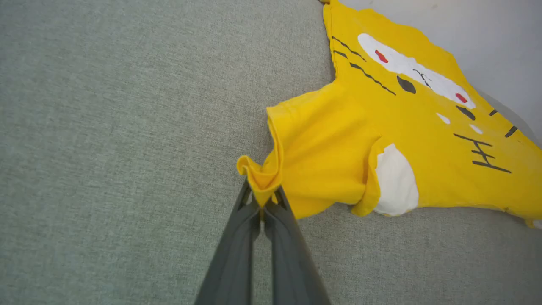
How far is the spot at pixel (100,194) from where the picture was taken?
126mm.
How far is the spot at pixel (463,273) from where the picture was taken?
197mm.
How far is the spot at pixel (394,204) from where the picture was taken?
160mm.
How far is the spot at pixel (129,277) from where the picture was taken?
119mm.
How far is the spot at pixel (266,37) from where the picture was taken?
226mm.
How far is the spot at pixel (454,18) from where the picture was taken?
438mm.
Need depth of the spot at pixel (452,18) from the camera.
439mm.
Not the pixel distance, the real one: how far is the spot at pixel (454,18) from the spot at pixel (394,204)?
537mm.
